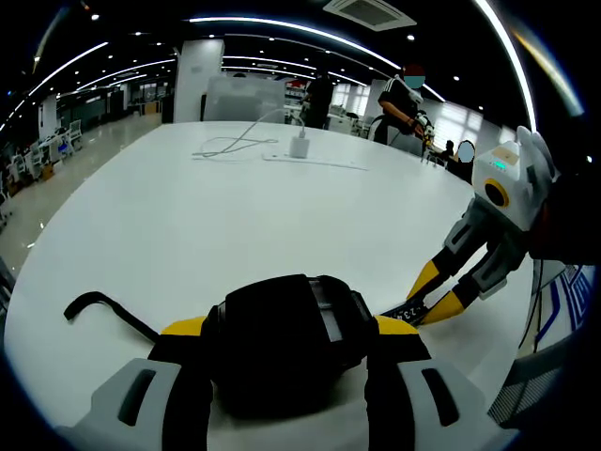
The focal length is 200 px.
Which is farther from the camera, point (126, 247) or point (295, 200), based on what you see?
point (295, 200)

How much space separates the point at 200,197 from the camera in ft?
0.883

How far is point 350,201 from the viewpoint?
34.5 cm

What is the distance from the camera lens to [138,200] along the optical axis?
236mm

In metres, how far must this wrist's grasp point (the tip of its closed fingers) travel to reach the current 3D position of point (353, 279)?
0.103

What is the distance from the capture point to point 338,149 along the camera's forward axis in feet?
2.197

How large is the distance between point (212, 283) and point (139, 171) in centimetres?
34.1

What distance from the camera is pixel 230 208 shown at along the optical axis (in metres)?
0.261

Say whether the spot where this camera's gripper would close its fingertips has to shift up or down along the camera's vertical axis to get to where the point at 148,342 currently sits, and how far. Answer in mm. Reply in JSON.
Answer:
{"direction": "down", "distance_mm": 28}

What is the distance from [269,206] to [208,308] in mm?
175

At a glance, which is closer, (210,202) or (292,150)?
(210,202)

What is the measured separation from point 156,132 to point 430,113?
6421mm

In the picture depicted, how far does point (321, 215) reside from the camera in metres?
0.289

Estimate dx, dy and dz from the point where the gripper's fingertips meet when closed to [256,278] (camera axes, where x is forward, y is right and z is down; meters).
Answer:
(0.065, -0.040, -0.012)

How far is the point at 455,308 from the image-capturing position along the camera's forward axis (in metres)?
0.123

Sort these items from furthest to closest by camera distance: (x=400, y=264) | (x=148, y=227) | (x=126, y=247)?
(x=400, y=264) > (x=148, y=227) > (x=126, y=247)

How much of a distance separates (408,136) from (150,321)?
1.621 m

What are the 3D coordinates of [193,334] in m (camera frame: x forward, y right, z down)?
(0.078, -0.050, 0.051)

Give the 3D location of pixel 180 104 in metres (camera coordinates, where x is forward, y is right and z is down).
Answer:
(2.916, -2.305, -2.495)

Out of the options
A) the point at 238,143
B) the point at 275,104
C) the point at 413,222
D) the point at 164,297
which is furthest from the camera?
the point at 275,104

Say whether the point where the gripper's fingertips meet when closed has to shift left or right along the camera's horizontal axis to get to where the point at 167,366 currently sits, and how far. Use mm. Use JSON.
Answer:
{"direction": "left", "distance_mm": 53}

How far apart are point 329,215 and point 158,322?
255mm

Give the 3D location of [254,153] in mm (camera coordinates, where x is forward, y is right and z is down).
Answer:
(470, -103, -191)

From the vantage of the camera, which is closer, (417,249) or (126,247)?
(126,247)

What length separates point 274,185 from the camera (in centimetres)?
33.9

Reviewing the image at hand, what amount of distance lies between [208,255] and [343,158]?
52.4cm

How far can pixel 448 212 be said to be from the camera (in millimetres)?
438
